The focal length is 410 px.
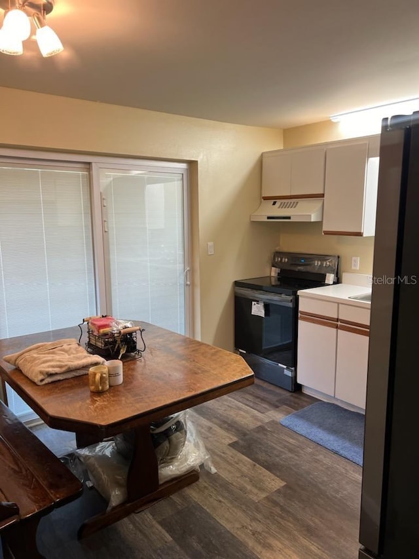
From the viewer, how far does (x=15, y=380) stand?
1896mm

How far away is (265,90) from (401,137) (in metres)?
2.13

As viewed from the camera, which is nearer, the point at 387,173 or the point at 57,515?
the point at 387,173

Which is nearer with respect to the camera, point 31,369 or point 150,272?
point 31,369

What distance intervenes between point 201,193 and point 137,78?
1342 mm

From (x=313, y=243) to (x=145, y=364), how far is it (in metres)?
2.52

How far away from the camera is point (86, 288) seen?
326 cm

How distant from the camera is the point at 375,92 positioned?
9.12 feet

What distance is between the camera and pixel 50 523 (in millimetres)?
2088

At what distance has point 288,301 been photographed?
11.5ft

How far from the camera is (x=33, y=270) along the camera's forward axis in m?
2.97

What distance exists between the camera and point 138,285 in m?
3.52

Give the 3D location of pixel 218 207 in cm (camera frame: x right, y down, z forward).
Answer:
(9, -67, 381)

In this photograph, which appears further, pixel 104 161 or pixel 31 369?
pixel 104 161

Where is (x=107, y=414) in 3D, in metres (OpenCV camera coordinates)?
(-0.39, 0.51, 1.55)

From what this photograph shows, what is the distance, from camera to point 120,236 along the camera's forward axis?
11.0 ft

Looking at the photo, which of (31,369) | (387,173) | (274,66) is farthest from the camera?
(274,66)

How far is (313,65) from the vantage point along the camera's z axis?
228cm

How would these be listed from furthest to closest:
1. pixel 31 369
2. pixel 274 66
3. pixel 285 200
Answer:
pixel 285 200 > pixel 274 66 > pixel 31 369

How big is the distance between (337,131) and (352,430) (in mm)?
2508

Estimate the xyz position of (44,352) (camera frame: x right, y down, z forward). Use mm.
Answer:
(-834, 370, 2062)

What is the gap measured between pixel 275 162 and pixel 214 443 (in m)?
2.57

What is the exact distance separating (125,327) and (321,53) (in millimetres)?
1756
